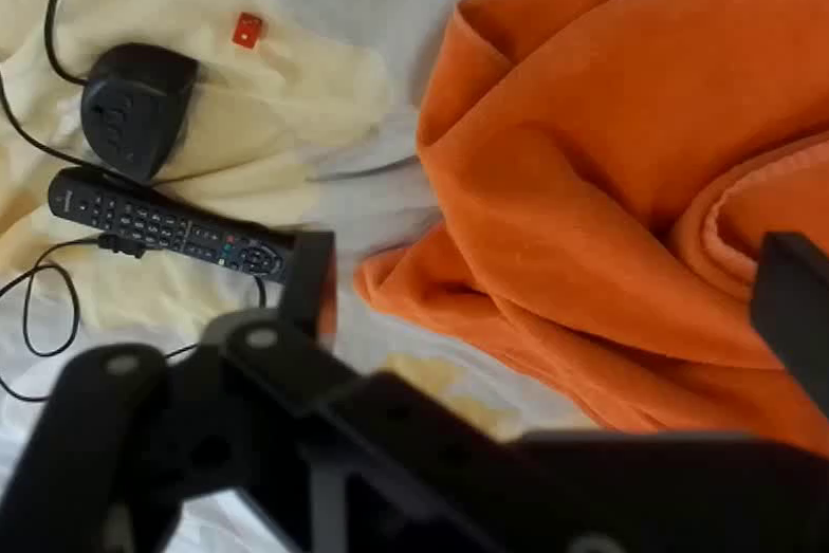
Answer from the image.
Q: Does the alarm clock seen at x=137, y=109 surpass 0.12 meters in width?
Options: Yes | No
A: No
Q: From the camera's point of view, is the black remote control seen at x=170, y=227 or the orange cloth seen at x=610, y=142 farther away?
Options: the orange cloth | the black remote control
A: the black remote control
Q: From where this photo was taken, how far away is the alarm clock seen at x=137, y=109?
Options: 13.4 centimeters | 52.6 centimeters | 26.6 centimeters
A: 52.6 centimeters
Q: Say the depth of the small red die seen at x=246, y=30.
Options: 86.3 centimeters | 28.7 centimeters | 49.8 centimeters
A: 49.8 centimeters
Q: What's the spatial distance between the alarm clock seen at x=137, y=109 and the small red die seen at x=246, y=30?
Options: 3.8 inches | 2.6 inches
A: 3.8 inches
